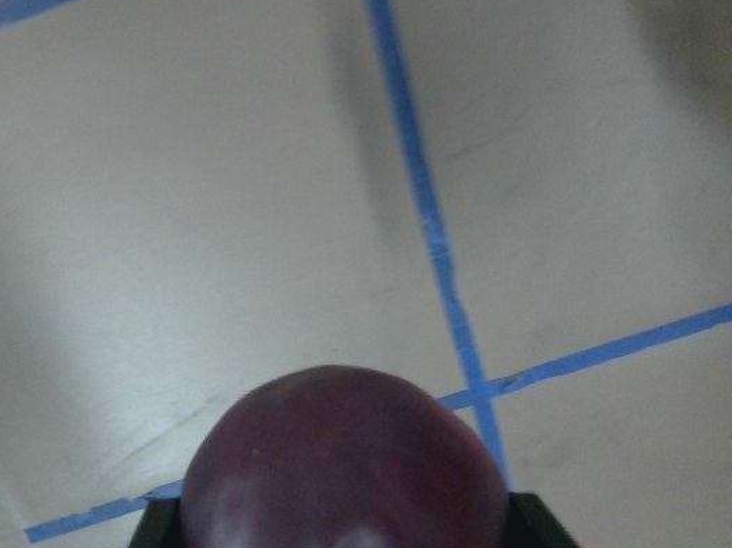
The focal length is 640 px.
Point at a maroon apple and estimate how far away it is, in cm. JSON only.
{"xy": [343, 497], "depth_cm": 12.9}
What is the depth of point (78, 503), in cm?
33.7
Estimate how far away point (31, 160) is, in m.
0.284
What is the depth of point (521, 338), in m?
0.316
